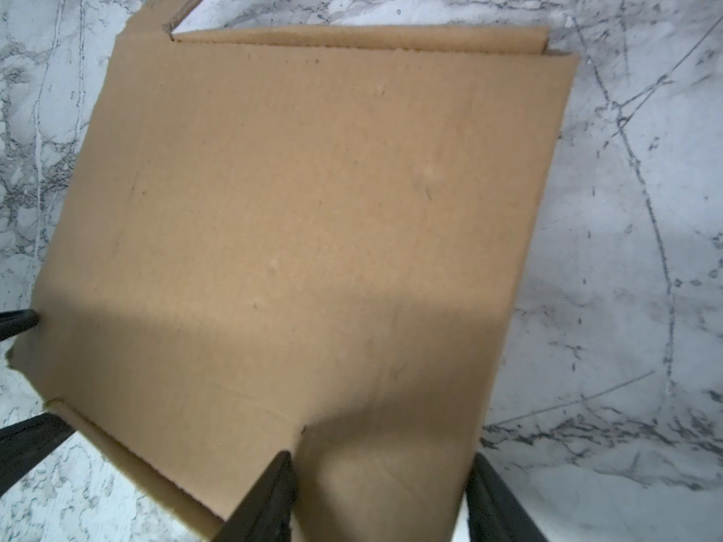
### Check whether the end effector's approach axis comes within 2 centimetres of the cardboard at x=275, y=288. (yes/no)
no

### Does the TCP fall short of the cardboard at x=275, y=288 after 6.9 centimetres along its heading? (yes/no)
no

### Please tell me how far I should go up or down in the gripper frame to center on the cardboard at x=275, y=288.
up 3.9 centimetres

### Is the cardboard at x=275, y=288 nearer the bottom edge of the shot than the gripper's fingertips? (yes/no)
no

